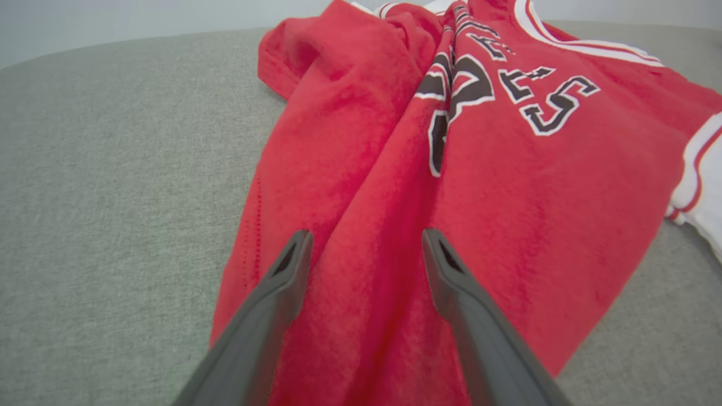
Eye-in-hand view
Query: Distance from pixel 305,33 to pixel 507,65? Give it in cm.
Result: 13.5 centimeters
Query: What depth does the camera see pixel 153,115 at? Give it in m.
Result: 0.179 meters
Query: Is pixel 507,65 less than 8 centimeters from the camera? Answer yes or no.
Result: no
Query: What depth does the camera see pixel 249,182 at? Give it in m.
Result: 0.143 meters
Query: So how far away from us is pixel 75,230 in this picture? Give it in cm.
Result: 13.0 centimeters
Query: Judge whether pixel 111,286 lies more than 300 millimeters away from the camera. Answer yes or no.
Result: no
